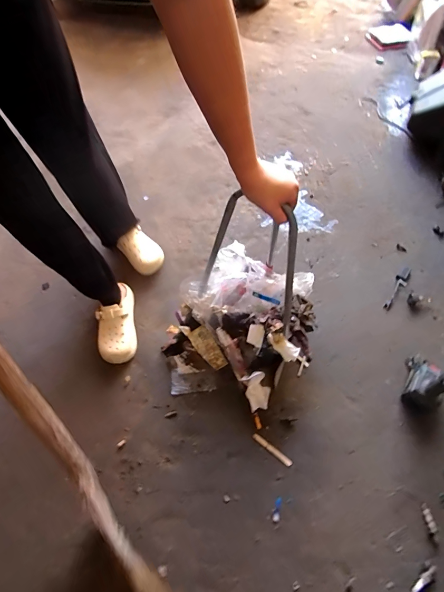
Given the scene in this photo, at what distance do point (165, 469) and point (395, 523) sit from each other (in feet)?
1.760

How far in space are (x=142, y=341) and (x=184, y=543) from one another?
0.497m

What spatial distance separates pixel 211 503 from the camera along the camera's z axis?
2.494 feet

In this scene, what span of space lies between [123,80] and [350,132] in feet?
4.097

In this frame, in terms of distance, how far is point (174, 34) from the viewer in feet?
1.131

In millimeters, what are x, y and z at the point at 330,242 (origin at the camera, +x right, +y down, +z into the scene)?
(369, -181, 1097)

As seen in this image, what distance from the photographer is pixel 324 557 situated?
0.700 m

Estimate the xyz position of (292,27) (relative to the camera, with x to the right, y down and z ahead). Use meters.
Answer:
(0.424, -1.616, 1.927)

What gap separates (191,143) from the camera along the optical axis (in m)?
1.391

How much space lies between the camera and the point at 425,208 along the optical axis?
3.712 ft

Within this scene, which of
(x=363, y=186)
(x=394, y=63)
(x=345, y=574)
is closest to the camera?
(x=345, y=574)

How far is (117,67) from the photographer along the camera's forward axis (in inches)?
68.79

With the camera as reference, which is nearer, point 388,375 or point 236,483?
point 236,483

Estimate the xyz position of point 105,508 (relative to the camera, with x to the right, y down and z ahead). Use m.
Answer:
(-0.225, 0.411, 0.635)

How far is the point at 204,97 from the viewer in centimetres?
39.7

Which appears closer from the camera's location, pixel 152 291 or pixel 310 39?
pixel 152 291

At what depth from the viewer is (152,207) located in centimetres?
121.0

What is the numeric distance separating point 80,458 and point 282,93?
170.8cm

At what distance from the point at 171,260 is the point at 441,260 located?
877 millimetres

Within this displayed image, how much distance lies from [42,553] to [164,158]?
4.229 ft

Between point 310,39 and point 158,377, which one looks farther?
point 310,39

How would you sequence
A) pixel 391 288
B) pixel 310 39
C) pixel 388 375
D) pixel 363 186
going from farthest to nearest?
pixel 310 39, pixel 363 186, pixel 391 288, pixel 388 375

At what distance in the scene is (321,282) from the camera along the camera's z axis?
103.2cm
